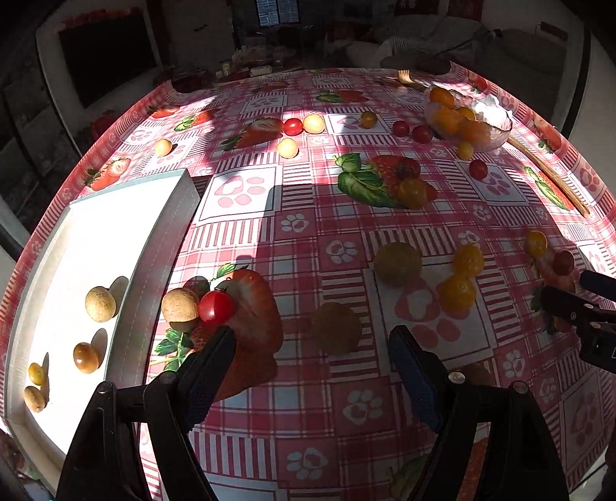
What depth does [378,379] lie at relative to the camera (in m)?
0.103

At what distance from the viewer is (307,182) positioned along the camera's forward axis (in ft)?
0.644

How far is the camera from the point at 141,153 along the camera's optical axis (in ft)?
0.995

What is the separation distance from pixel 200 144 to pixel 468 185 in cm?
31.3

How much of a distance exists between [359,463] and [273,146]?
0.275 metres

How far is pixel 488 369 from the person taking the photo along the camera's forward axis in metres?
0.094

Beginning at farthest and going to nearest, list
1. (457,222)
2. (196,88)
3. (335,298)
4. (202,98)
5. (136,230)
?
1. (196,88)
2. (202,98)
3. (136,230)
4. (457,222)
5. (335,298)

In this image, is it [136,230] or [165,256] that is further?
[136,230]

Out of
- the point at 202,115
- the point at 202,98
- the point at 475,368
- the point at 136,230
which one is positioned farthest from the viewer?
the point at 202,98

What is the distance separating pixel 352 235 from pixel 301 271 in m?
0.043

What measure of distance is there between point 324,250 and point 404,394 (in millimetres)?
97

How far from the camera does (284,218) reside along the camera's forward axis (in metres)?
0.173

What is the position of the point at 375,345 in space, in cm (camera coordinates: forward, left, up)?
(11.4, -3.5, -4.9)

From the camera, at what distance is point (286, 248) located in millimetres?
157

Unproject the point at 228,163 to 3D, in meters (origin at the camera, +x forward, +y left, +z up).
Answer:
(0.230, 0.082, 0.091)

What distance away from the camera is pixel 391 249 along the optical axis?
0.406 feet

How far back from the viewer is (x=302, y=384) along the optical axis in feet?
0.347

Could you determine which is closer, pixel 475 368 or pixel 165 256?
pixel 475 368

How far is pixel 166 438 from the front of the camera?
40 millimetres

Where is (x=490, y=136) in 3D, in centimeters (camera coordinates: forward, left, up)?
(18.6, -19.7, 12.9)

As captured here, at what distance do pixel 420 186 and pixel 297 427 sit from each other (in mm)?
171

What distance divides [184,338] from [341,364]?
0.301ft
